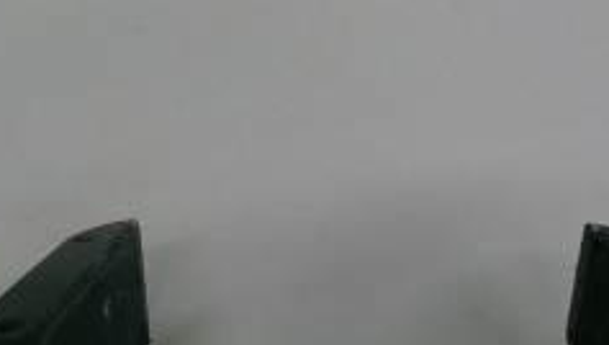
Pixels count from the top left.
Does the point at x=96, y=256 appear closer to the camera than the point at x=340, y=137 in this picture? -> yep
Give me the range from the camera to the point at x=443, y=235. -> ~16.1 cm
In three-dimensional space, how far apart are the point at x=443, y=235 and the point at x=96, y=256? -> ~10.7 cm
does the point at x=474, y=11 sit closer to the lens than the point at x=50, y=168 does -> nope
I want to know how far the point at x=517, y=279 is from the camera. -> ~15.6 cm
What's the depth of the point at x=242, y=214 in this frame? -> ~15.9 cm
